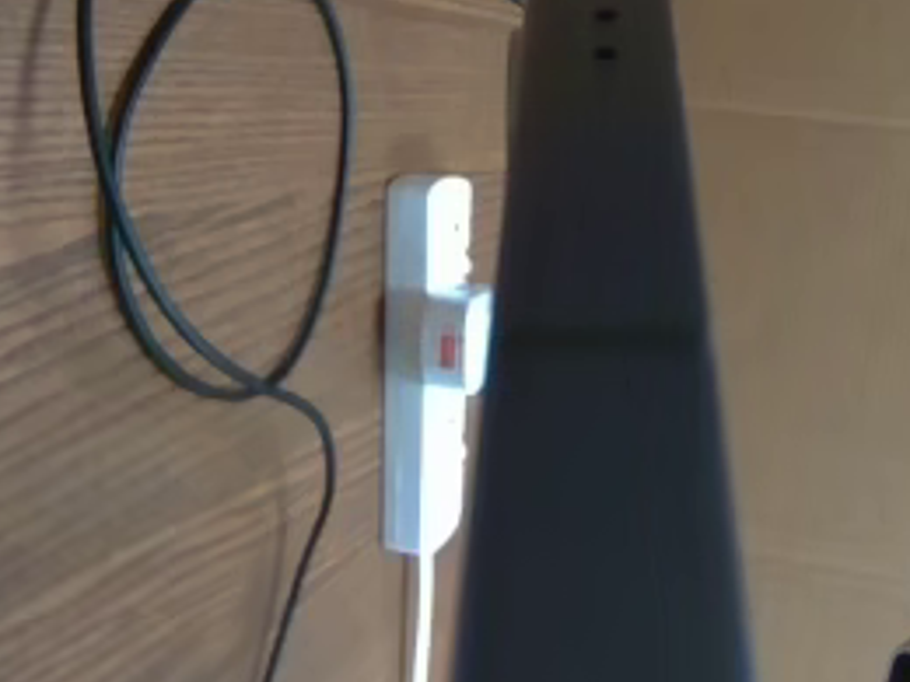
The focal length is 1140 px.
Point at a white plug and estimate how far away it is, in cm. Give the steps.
Position in the image: (432, 302)
Opposite edges: (434, 551), (438, 176)
Size in pixels = √((438 − 434)² + (551 − 176)²) = 375 px
Actual size ≈ 20.7 cm
Distance = focal length × actual size ÷ size in pixels = 1140 × 20.7 ÷ 375 = 62.9 cm
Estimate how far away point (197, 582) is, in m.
0.46
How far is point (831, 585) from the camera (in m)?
0.99
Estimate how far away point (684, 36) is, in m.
0.93
